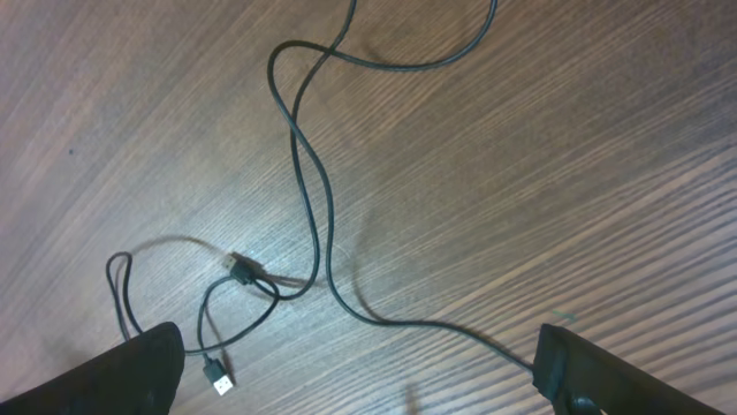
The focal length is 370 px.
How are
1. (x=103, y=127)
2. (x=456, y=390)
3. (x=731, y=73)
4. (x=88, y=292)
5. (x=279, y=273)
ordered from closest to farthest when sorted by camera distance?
1. (x=731, y=73)
2. (x=456, y=390)
3. (x=279, y=273)
4. (x=103, y=127)
5. (x=88, y=292)

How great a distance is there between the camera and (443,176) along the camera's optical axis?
0.801 feet

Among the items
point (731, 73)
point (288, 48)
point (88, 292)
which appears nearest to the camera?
point (731, 73)

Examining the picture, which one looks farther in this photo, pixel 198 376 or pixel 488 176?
pixel 198 376

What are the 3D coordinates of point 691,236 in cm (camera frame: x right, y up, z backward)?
(17.6, -1.6, -20.0)

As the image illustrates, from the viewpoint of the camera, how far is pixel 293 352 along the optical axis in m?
0.302

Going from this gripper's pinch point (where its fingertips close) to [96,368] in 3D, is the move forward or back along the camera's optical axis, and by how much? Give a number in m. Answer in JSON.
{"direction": "back", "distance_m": 0.029}

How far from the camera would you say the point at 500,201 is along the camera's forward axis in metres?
0.233

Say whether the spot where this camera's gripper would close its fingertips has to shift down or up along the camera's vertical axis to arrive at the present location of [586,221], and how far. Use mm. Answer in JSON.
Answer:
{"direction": "up", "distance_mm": 26}

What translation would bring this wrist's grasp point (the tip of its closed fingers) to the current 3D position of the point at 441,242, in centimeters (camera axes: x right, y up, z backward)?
(5.1, 1.1, -15.4)

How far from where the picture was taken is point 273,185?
29.3 cm

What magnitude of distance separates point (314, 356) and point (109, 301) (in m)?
0.238

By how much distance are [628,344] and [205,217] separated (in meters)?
0.318

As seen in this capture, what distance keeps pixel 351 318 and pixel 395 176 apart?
0.111 m

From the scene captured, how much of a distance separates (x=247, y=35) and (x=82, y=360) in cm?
39.1

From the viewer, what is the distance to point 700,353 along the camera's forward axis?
0.204 metres

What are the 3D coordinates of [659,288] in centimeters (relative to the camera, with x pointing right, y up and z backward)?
(16.5, -4.6, -20.7)

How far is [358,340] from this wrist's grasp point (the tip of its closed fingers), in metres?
0.196

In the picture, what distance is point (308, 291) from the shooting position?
291mm

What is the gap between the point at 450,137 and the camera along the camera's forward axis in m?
0.240

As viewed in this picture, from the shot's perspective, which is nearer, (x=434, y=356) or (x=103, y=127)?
(x=434, y=356)

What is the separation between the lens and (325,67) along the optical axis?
0.875ft

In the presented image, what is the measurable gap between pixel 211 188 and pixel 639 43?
31.0 centimetres

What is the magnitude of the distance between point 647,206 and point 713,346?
82 millimetres

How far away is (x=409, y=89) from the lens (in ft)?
0.809

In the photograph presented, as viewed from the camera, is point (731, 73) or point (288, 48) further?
point (288, 48)

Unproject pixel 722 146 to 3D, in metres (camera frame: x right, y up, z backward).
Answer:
(0.185, 0.031, -0.191)
